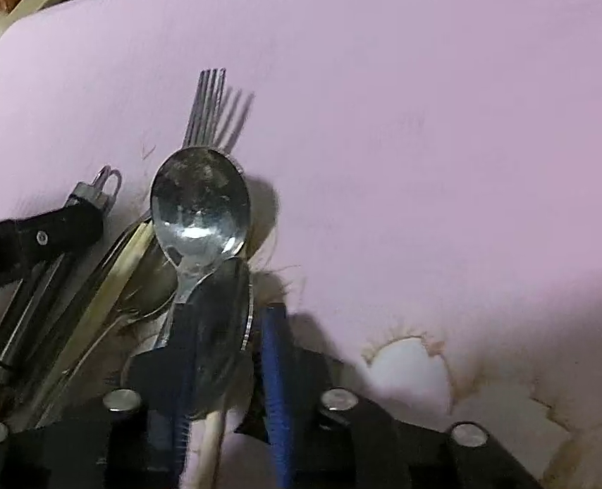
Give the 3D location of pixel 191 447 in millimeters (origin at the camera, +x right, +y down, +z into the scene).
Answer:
(-30, 62, 118)

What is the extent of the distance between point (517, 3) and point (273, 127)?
4.60 inches

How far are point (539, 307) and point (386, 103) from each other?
8.9 cm

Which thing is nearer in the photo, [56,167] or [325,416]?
[325,416]

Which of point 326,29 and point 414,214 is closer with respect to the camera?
point 414,214

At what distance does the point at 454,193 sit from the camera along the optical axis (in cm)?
12.9

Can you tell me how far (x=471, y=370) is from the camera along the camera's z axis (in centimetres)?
10.5

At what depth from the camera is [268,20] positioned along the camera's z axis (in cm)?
18.5

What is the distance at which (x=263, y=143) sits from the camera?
16.5cm

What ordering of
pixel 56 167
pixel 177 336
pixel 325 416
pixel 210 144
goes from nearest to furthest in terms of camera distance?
1. pixel 325 416
2. pixel 177 336
3. pixel 210 144
4. pixel 56 167

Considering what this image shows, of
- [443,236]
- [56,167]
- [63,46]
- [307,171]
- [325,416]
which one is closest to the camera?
[325,416]

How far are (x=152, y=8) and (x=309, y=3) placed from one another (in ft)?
0.323

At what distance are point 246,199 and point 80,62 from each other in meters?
0.170

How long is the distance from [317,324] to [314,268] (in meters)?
0.018

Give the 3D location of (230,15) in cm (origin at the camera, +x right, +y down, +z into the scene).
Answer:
(-3.2, -11.4, 19.3)

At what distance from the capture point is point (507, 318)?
0.107 metres

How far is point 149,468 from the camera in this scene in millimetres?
65

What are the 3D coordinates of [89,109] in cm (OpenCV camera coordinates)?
(-11.4, -7.3, 20.8)

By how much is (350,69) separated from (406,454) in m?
0.139

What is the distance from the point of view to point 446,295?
11.7cm

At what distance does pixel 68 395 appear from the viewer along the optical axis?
0.462 feet

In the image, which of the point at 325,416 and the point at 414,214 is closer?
the point at 325,416

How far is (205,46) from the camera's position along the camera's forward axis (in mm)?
193
